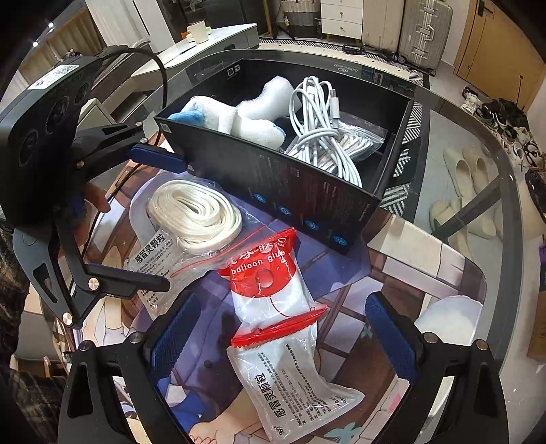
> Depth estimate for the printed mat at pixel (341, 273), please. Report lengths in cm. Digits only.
14
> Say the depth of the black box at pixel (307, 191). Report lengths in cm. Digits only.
11
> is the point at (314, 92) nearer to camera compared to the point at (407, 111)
No.
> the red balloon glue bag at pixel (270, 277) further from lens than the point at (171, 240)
No.
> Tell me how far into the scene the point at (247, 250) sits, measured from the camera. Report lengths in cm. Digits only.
13
